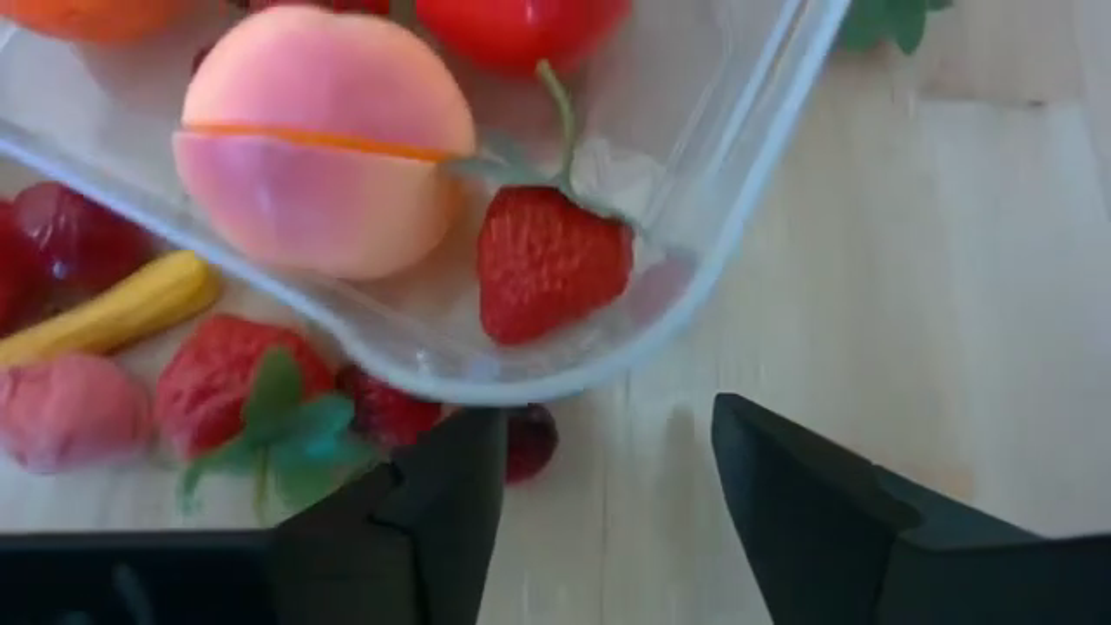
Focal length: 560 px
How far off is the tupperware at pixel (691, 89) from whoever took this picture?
Its depth is about 5.7 inches.
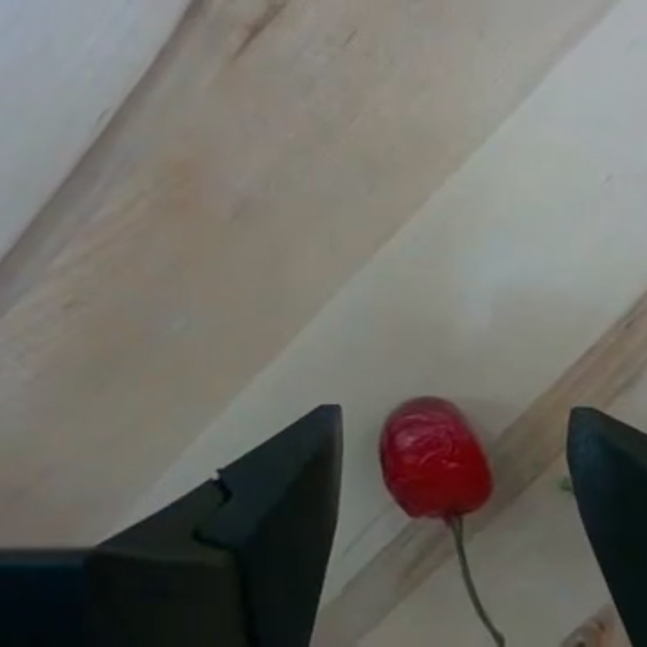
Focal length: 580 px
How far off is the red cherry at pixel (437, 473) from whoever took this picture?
Its depth is about 4.1 inches.
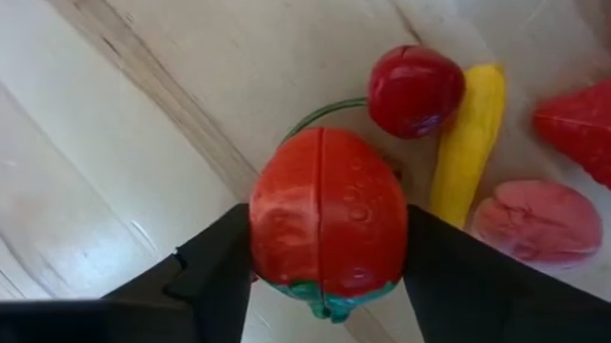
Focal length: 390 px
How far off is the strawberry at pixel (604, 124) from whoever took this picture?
Its depth is about 3.3 inches.
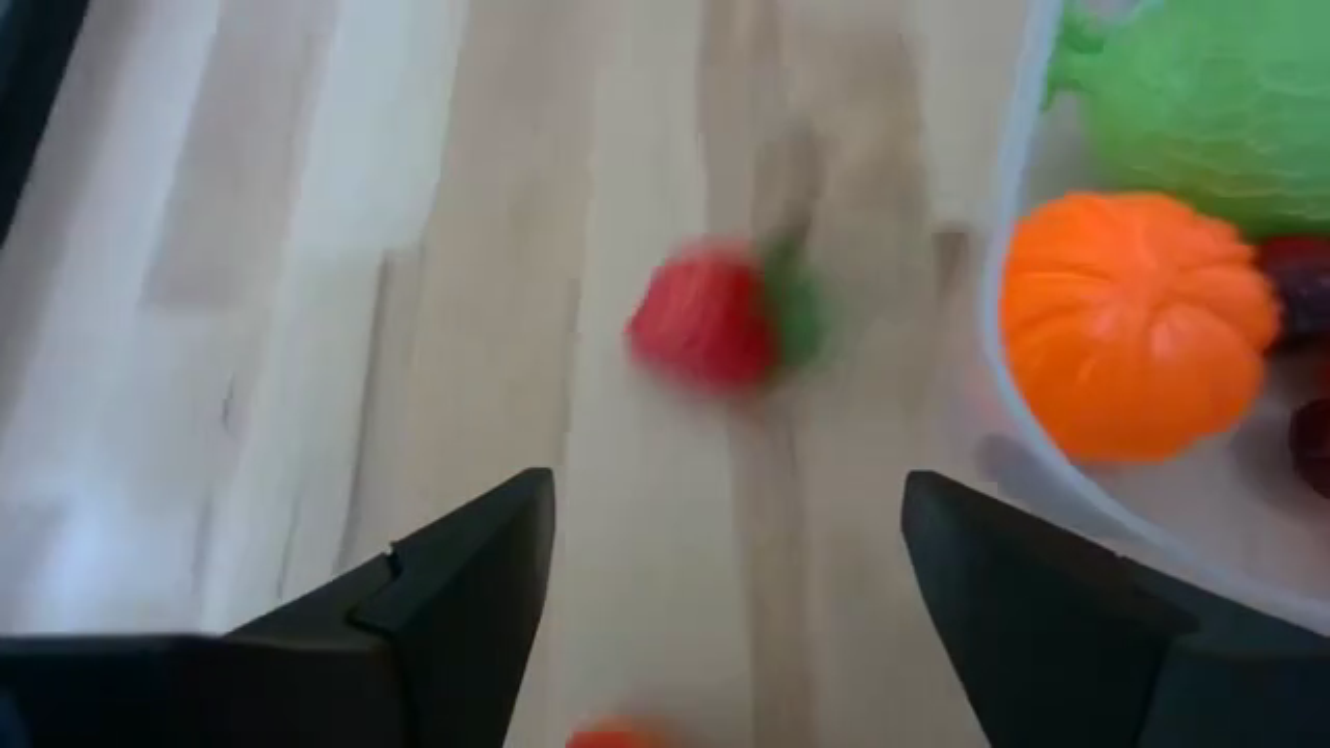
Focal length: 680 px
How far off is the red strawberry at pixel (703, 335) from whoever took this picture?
Its depth is about 6.0 inches.
